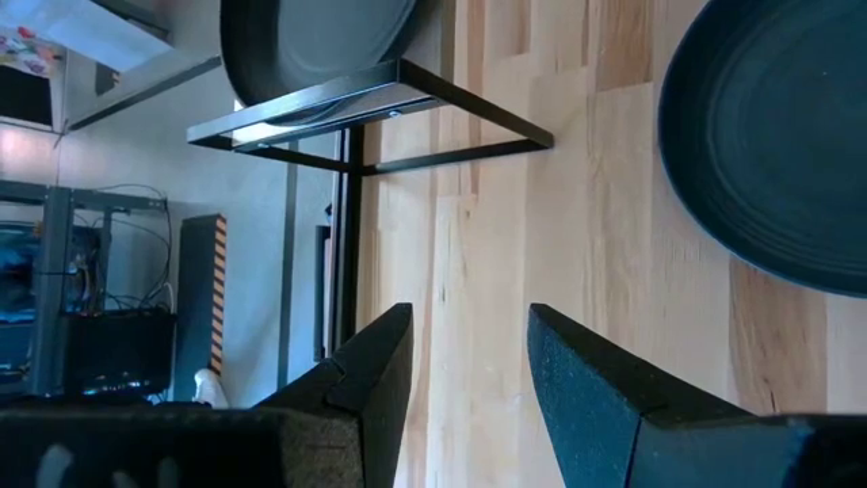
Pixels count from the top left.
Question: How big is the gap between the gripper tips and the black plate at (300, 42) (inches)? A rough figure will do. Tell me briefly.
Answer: 10 inches away.

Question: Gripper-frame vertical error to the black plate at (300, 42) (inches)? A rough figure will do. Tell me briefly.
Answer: Shift 3 inches up.

